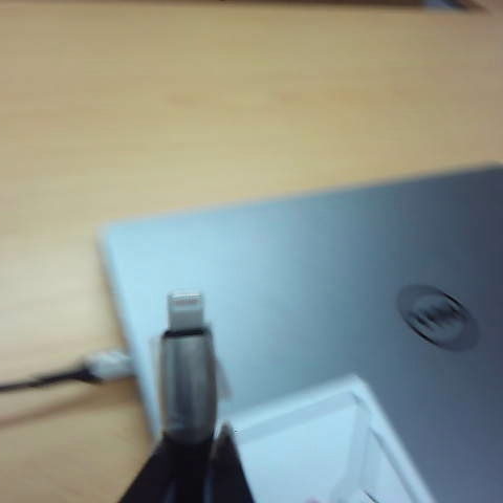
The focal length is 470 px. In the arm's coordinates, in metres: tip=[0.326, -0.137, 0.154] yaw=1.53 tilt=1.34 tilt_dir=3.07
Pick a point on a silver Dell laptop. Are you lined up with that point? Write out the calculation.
Silver Dell laptop: at (424, 287)
Going straight down, the gripper lands at: (197, 443)
Gap right in the picture ≈ 0.128 m
Gap up in the picture ≈ 0.149 m
Picture right, in the arm's axes = (cos(yaw), sin(yaw)) = (cos(1.53), sin(1.53)) = (0.041, 0.999)
Picture up, in the arm's axes = (-sin(yaw), cos(yaw)) = (-0.999, 0.041)
Move = gap right · picture right + gap up · picture up = 0.128 · (0.041, 0.999) + 0.149 · (-0.999, 0.041) = (-0.144, 0.134) m
New position = tip + move = (0.326, -0.137) + (-0.144, 0.134) = (0.182, -0.003) m
Length of the move = √((-0.144)² + 0.134²) = 0.197 m
Lined up (within 0.02 m)? 0.197 ≥ 0.02, so no
